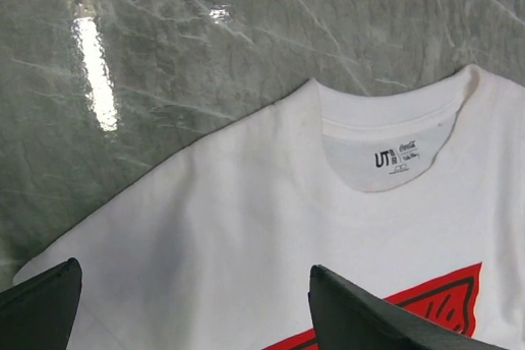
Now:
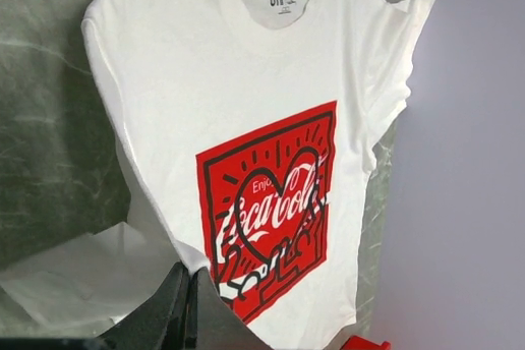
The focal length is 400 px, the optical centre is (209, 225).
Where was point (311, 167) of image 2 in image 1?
hidden
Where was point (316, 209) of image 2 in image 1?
out of view
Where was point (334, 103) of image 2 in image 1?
[476, 266]
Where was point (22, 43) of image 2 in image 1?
[4, 262]
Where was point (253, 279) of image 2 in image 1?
out of view
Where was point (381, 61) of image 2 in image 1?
out of view
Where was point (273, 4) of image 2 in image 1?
[380, 165]
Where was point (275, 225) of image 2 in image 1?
out of view
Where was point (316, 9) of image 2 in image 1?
[453, 158]
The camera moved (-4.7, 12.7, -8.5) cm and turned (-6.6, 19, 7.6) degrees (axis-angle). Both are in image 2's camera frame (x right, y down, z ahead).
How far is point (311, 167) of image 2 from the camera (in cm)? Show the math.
Same point in image 1: hidden, so can't triangulate
Depth by eye ≈ 53.1 cm
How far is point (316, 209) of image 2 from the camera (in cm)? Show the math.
Same point in image 1: out of view, so can't triangulate
Depth by eye ≈ 57.6 cm
